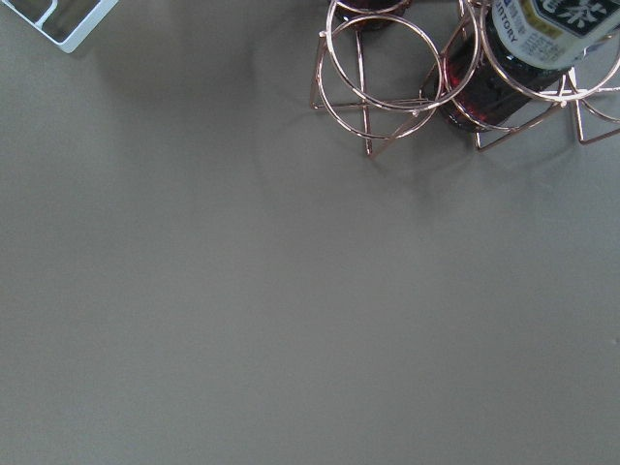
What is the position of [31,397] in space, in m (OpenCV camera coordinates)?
(-0.206, 0.120, 0.331)

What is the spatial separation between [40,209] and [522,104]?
355 mm

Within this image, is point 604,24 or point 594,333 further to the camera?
point 594,333

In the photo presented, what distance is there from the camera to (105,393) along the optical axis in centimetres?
33.5

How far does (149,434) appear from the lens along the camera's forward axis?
0.335 meters

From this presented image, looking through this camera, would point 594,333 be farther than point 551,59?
Yes

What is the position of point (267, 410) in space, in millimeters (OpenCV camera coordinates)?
(-32, 133, 342)

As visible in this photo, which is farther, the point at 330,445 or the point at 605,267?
the point at 605,267

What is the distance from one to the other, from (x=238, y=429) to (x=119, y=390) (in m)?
0.093

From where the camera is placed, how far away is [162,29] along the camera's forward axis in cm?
35.6

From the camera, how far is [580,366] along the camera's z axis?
360mm

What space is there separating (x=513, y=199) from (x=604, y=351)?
0.143m

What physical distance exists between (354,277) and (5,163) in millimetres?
280

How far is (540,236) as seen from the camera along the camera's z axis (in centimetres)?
36.6

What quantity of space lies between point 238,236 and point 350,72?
6.31 inches

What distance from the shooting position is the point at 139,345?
0.339m

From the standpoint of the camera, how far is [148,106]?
1.153 ft

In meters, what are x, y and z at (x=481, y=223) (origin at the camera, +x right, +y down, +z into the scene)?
(0.138, -0.010, 0.363)

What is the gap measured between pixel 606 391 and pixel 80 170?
1.477ft

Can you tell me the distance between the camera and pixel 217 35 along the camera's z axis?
35.9 cm

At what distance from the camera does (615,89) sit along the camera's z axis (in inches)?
14.86

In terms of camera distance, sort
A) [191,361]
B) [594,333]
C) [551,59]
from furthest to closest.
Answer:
[594,333] → [191,361] → [551,59]

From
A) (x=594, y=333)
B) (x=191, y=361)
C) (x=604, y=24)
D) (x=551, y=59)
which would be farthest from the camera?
(x=594, y=333)
